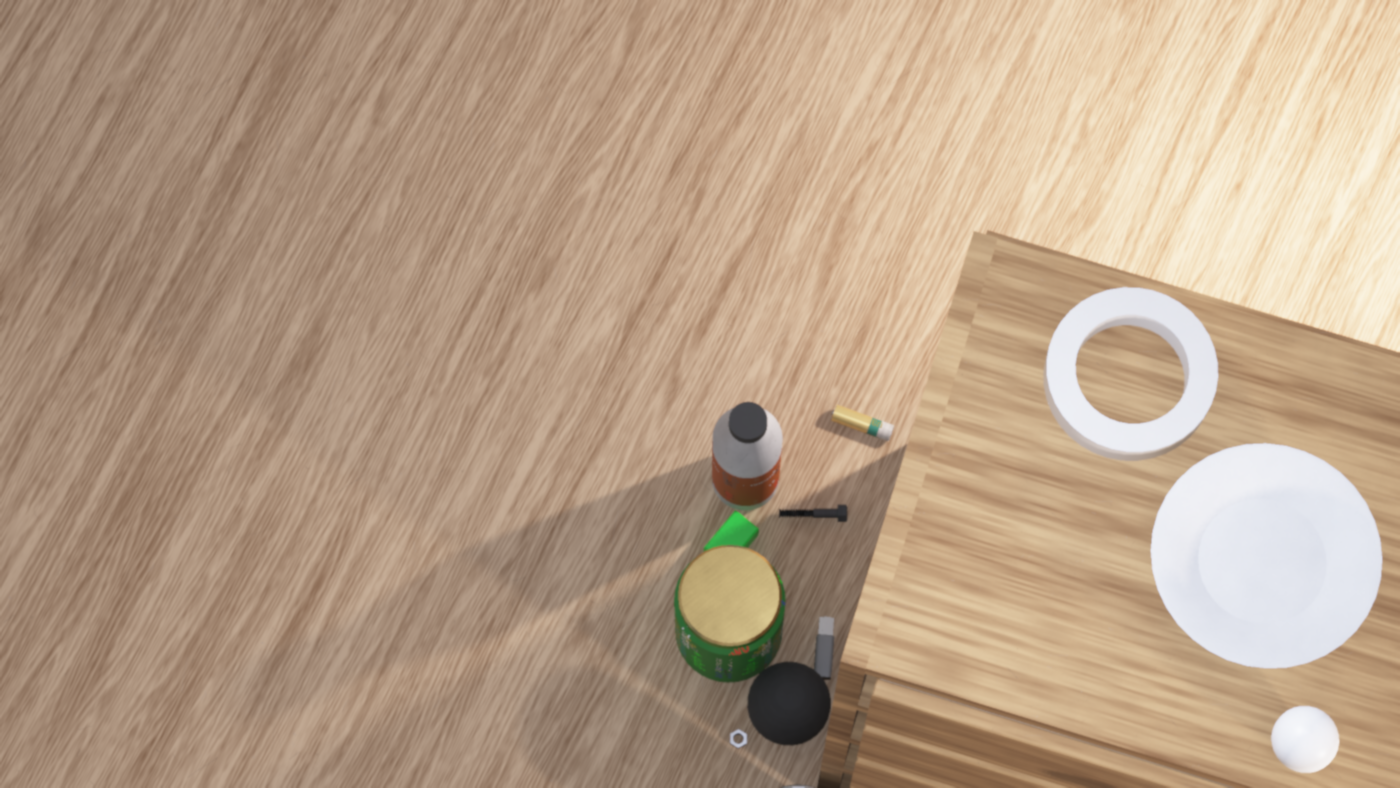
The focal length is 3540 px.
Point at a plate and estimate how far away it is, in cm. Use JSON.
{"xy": [1266, 555], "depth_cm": 233.8}
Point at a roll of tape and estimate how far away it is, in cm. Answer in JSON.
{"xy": [1156, 320], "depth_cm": 236.2}
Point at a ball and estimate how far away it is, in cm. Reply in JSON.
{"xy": [1305, 739], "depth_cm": 226.5}
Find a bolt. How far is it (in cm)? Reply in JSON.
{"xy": [817, 513], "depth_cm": 287.6}
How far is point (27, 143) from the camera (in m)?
2.975
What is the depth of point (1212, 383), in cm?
235.0
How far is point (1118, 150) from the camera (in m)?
2.973
